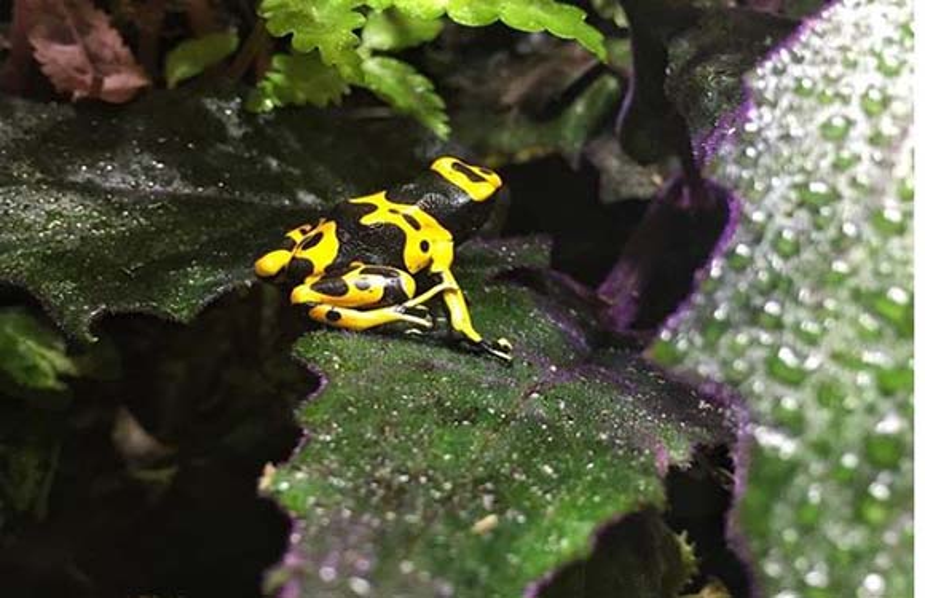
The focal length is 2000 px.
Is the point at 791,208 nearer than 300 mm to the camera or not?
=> yes
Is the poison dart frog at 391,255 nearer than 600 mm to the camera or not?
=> yes
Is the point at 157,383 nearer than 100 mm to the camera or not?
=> no
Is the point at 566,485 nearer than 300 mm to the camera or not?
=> yes
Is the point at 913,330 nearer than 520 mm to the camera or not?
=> yes
